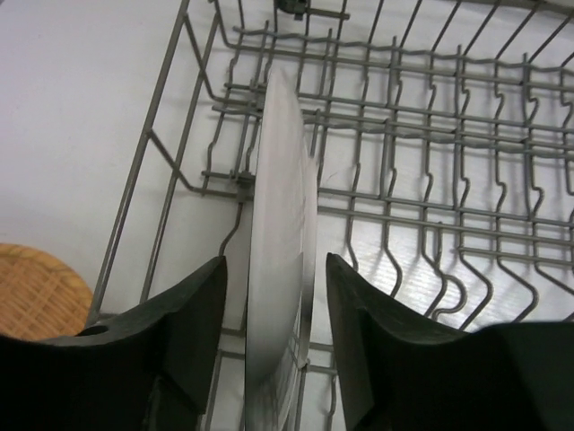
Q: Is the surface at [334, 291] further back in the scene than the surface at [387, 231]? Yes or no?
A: No
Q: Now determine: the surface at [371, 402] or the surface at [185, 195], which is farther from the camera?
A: surface at [185, 195]
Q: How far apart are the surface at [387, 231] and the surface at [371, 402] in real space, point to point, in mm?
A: 214
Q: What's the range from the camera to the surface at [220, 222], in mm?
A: 274
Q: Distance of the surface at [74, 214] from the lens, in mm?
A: 274
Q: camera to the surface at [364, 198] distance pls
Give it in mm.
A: 280
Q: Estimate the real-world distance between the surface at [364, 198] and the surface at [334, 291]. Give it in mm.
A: 171
